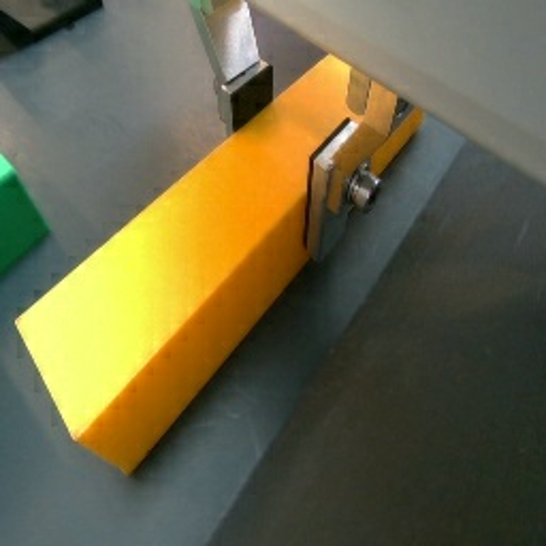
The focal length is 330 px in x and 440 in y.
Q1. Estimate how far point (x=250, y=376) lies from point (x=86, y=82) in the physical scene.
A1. Estimated: 19.1 cm.

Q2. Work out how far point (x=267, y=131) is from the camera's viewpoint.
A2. Roughly 12.9 cm.

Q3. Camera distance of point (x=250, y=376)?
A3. It's roughly 12.9 cm from the lens.

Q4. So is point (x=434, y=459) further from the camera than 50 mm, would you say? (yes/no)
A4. Yes.

